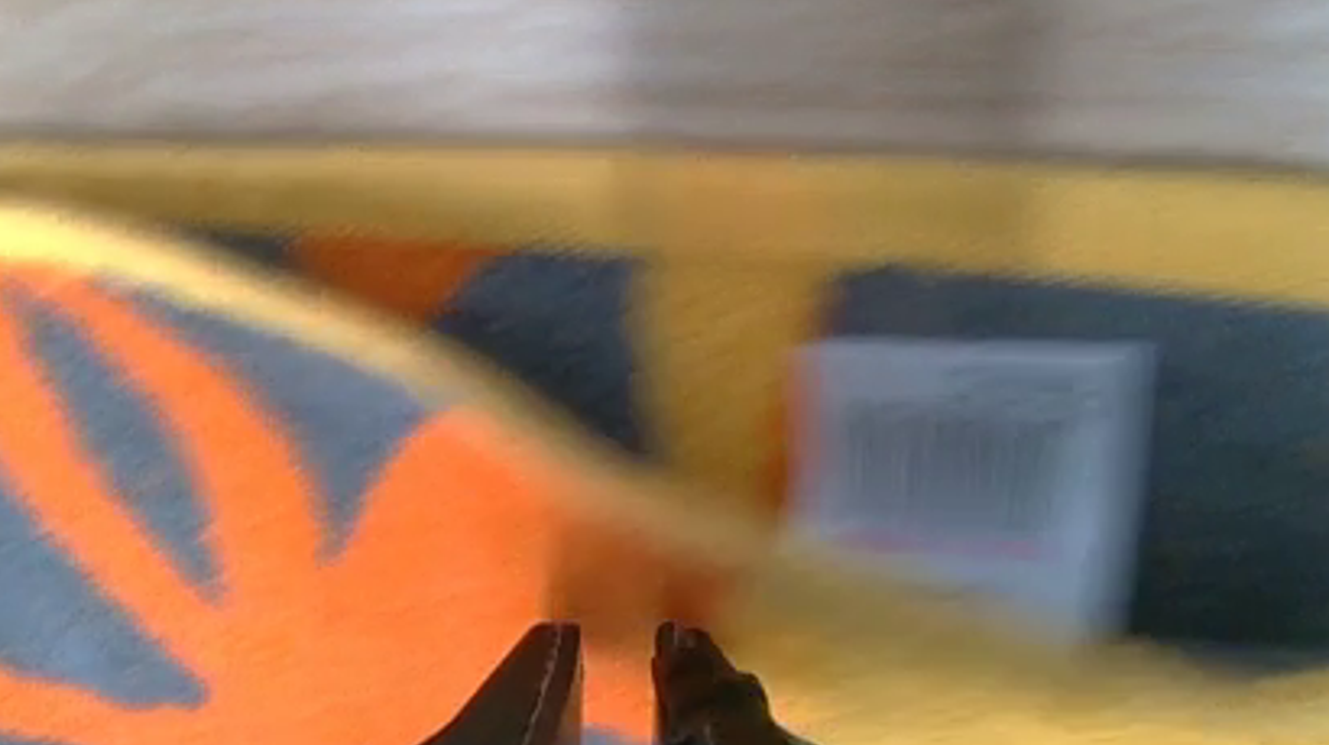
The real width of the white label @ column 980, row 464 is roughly 1.4 in.
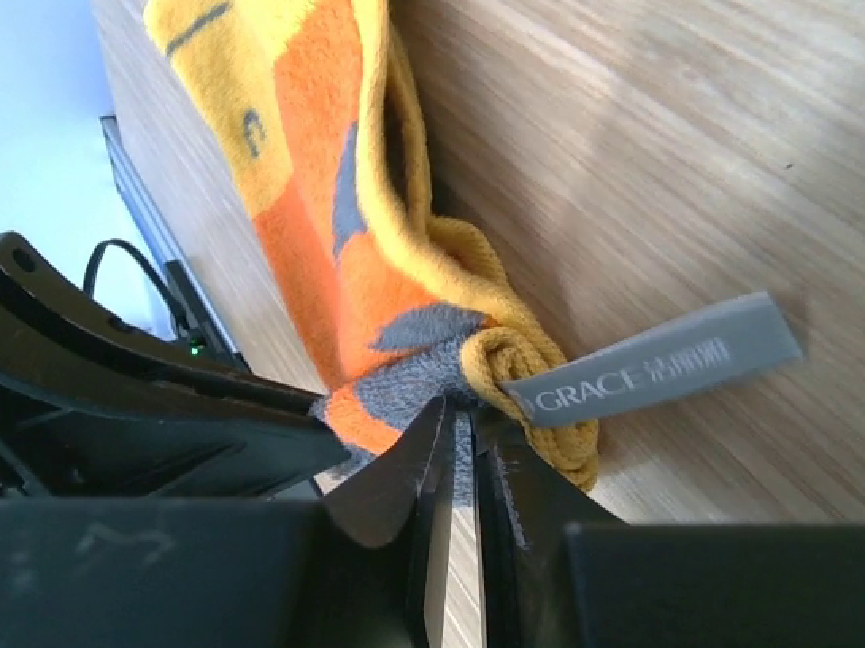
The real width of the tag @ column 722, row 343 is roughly 0.5 in.
